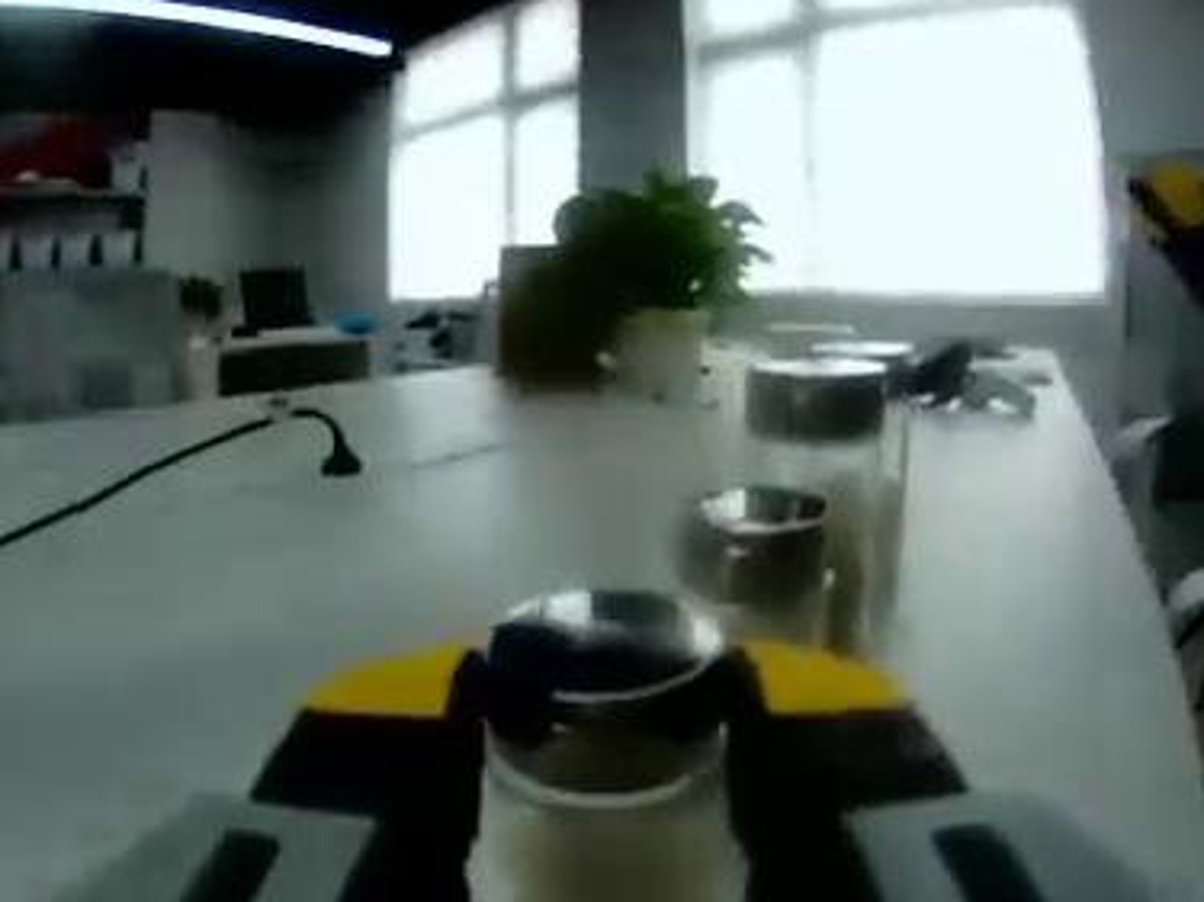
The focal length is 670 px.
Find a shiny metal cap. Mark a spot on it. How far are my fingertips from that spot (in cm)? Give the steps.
Where the fingertips would meet: pixel (597, 616), depth ~ 12.4 cm
Shiny metal cap: pixel (801, 396), depth ~ 23.3 cm
Forward = object depth - fingertip depth = 23.3 - 12.4 = 10.9 cm
Right of the fingertips ~ 7.1 cm
Down from the fingertips ~ -3.7 cm
Distance = sqrt(forward**2 + right**2 + down**2) = sqrt(10.9**2 + 7.1**2 + (-3.7)**2) = 13.5 cm
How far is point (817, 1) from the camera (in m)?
2.57
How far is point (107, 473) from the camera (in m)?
0.51
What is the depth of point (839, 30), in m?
2.53
